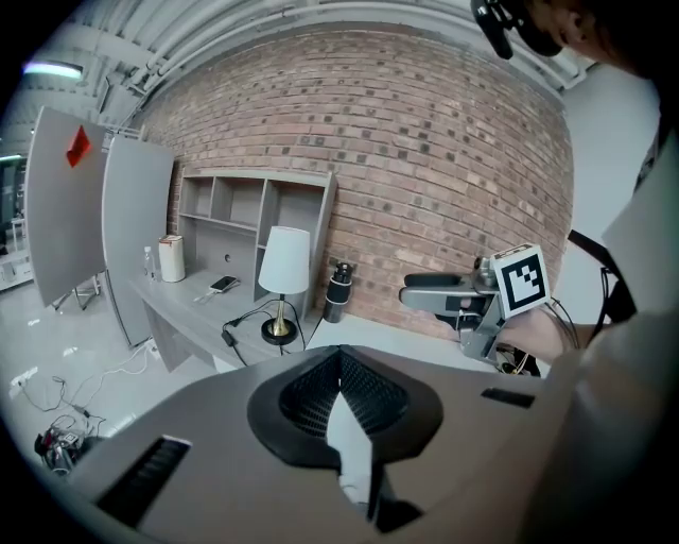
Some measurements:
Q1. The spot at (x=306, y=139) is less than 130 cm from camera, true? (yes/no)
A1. yes

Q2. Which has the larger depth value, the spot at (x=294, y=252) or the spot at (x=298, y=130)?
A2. I think the spot at (x=298, y=130).

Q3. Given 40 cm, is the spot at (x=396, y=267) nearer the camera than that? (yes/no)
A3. no

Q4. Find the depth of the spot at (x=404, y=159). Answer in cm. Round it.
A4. It's roughly 57 cm from the lens.

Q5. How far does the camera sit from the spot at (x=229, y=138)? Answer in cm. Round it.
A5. Estimated at 68 cm.

